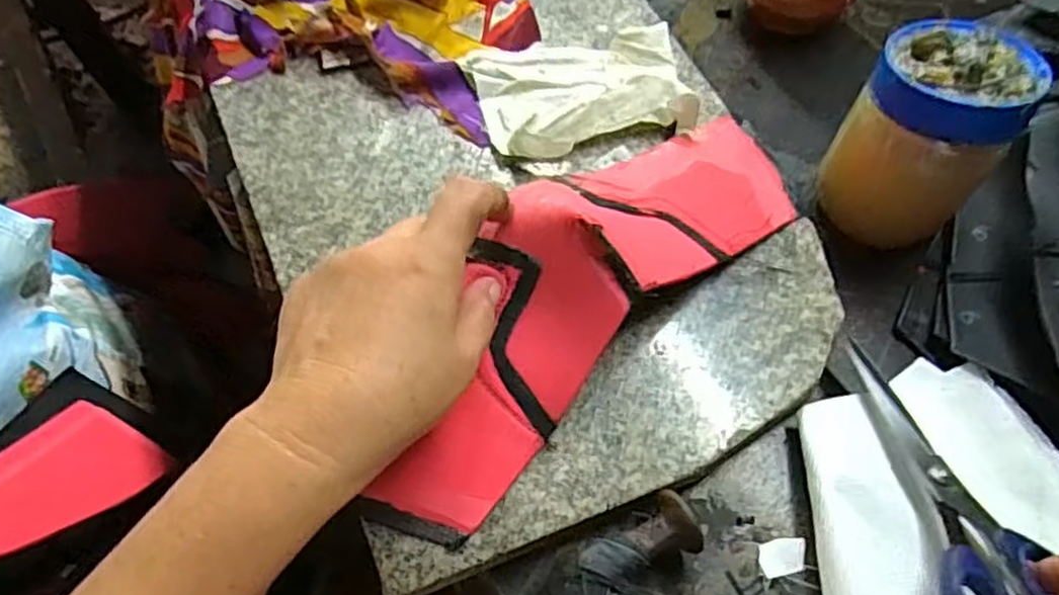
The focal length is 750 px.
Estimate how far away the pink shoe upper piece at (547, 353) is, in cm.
35.3
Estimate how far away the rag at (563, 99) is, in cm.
42.3
